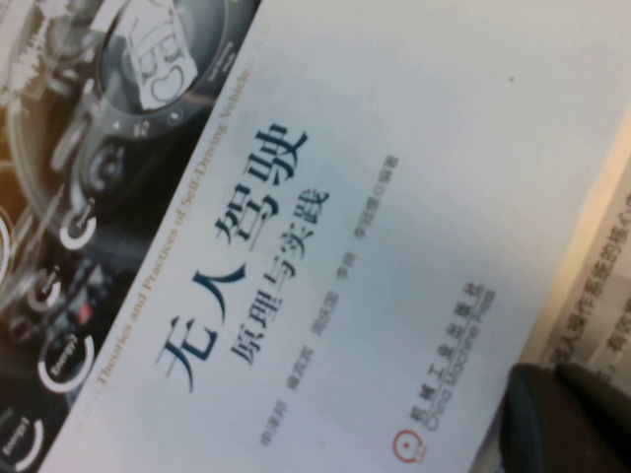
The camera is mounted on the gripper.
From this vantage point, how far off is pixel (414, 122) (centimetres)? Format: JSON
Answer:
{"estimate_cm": 14.0}
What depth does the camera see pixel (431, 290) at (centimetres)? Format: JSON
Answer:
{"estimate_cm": 13.2}
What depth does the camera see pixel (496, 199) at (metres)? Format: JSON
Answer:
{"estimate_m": 0.130}
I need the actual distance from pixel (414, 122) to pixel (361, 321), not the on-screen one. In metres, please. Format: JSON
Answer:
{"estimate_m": 0.048}
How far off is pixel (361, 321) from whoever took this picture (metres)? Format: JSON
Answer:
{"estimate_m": 0.136}
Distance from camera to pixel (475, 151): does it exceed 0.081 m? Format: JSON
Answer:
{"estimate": true}
